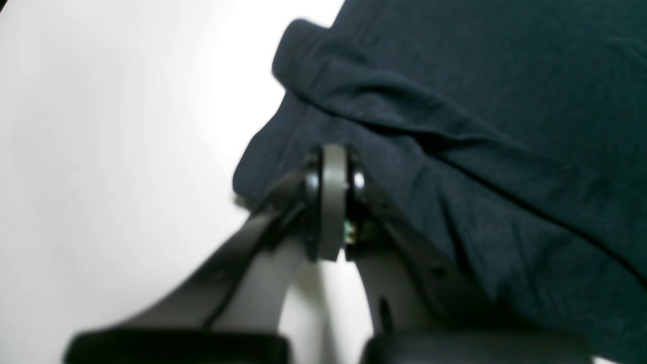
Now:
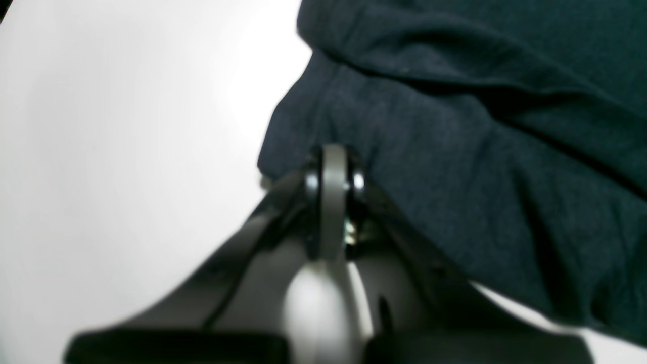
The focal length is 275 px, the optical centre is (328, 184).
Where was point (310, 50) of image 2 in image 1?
[283, 91]
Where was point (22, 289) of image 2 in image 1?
out of view
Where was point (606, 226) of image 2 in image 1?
[508, 238]
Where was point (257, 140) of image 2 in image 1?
[236, 166]
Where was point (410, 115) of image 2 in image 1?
[364, 149]
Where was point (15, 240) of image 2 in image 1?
out of view
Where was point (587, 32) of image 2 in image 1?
[495, 91]
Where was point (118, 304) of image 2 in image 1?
[101, 313]
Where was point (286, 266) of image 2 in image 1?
on the gripper
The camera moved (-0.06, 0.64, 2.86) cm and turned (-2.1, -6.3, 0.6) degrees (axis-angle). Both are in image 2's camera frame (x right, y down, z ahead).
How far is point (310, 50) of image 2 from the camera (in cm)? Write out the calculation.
In image 1: (283, 91)
Lens distortion: small
With the camera's turn undone = (283, 91) rotated by (2.1, 6.3, -0.6) degrees = (312, 81)
Parallax in y = 81 - 50 = 31 px
Pixels from centre = 81 - 184 = -103 px
Depth = (focal length * move down - pixels from centre * move ahead) / parallax = (275 * 0.64 - (-103) * 2.86) / 31 = (176 - (-294.58)) / 31 = 470.58 / 31 = 15.2 cm
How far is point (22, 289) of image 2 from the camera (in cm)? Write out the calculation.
In image 1: out of view, so can't triangulate
Estimated depth ~ 15.3 cm
